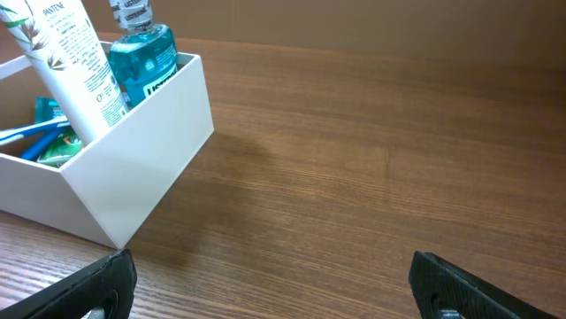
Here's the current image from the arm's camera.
Prompt: The toothbrush at <51, 124>, relative to the gripper: left side or right side?
Response: left

Prompt: Give the depth of the toothbrush at <51, 124> relative to the camera. Use inches. Digits only.
Response: 11

